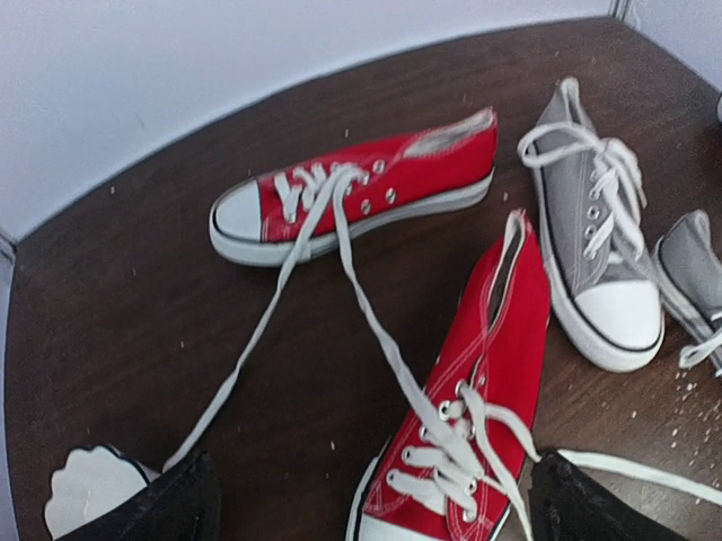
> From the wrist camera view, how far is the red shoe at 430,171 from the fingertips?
~0.235m
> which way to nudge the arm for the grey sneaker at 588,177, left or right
right
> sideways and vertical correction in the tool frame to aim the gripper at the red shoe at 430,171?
right by 0.042m / up by 0.048m
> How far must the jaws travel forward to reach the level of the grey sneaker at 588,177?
~0.202m
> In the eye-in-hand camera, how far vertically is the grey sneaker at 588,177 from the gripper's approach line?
up by 0.056m
